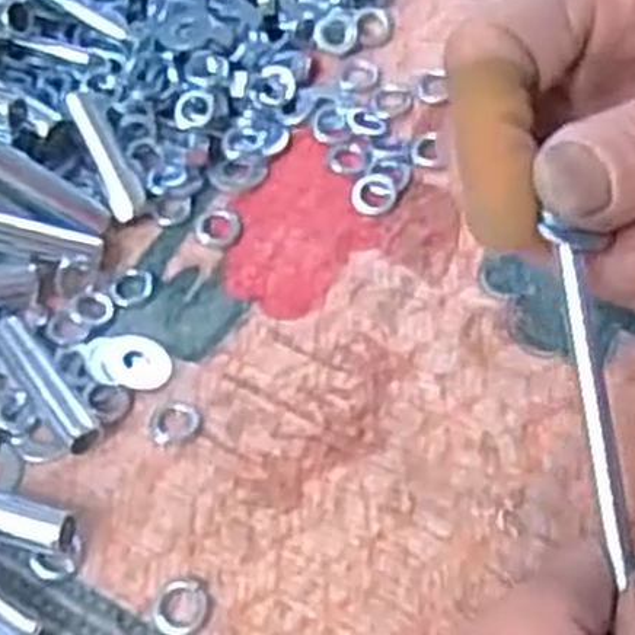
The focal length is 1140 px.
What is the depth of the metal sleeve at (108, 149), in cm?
34.7
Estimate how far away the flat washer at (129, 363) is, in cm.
31.4
